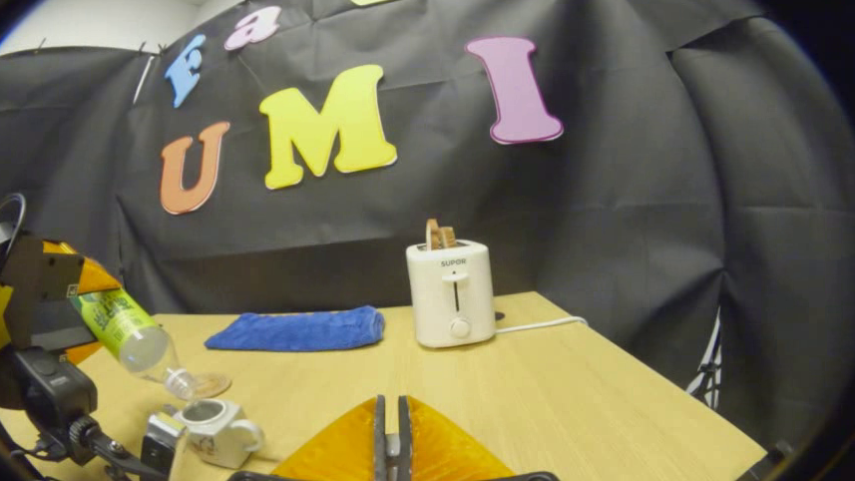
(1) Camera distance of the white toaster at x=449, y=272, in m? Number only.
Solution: 0.444
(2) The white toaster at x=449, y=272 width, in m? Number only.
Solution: 0.119
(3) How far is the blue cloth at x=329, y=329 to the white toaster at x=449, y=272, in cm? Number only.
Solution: 26.6
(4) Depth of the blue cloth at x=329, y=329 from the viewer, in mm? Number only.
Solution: 567
